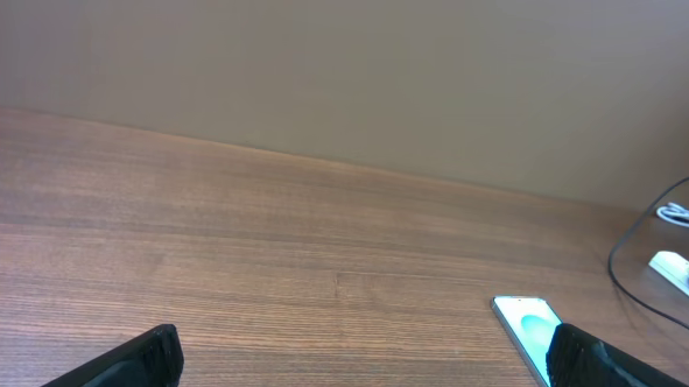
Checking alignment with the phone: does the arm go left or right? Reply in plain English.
Right for the phone.
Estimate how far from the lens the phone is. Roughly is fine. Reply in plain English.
Close to 39 cm.
